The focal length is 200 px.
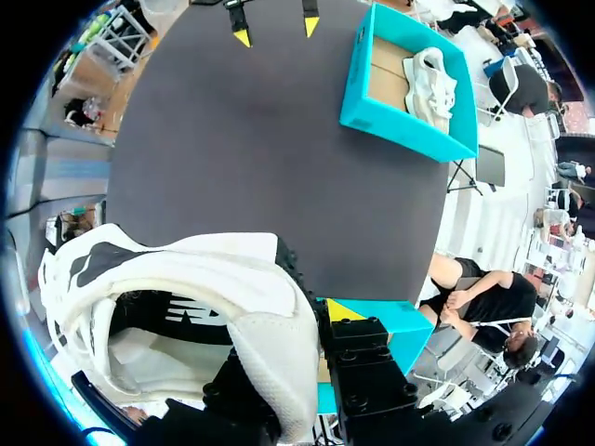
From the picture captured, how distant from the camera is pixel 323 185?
1.342 ft

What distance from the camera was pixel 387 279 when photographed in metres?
0.47

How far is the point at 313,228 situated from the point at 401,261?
246mm

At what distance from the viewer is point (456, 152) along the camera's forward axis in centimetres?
32.4

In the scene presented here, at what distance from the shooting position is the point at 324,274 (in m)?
0.44

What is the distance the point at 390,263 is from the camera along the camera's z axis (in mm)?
460

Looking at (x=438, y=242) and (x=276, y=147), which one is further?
(x=438, y=242)

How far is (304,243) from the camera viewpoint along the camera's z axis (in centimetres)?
42.6

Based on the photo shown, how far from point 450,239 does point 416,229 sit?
4.325ft

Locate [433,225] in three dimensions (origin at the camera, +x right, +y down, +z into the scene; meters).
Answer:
(0.334, -0.009, 0.459)

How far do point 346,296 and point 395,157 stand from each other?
36.1 cm

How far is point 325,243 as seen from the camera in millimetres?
432

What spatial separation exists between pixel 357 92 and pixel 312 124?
0.13 meters

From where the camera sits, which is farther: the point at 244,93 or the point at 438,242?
the point at 438,242

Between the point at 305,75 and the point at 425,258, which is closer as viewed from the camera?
the point at 305,75

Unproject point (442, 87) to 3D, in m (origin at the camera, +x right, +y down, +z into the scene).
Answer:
(0.312, -0.334, 0.292)

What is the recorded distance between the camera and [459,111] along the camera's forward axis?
317mm

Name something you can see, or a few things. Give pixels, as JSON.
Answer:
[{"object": "shoe", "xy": [186, 307]}]
